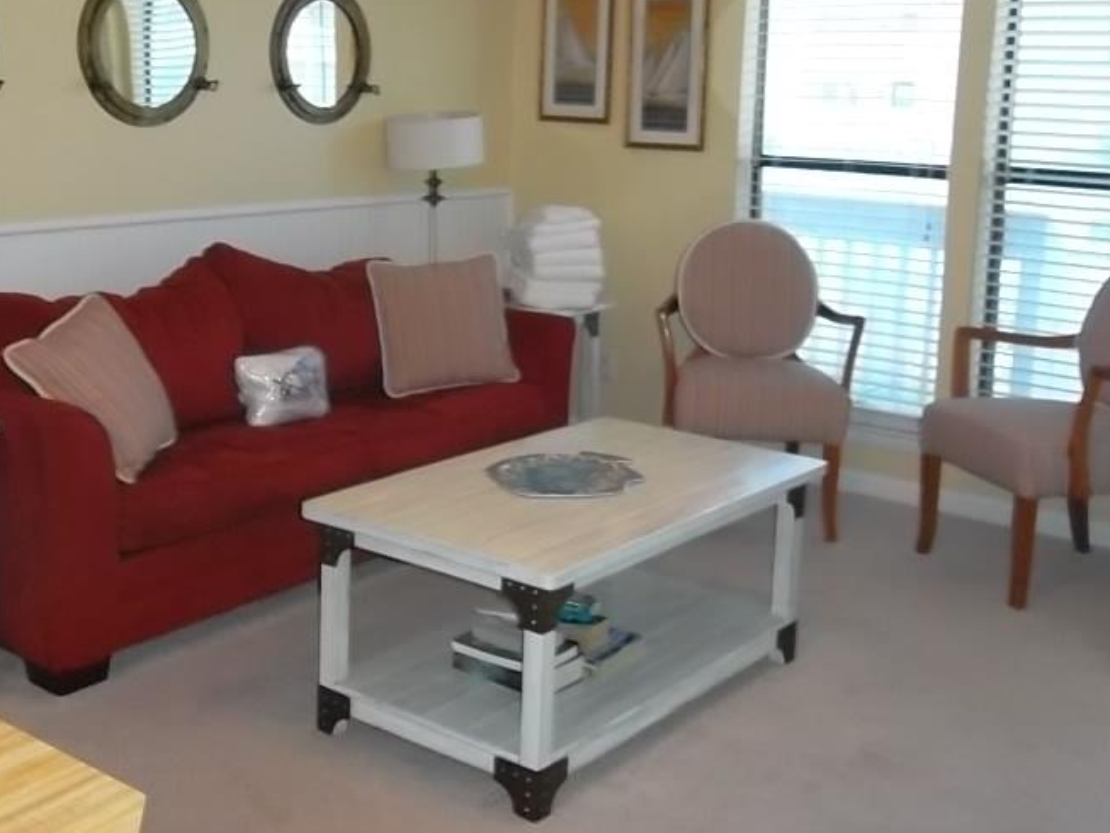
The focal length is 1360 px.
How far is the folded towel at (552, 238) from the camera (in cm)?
488.5
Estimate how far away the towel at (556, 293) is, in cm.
491.2
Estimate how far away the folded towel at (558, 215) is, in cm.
487.6
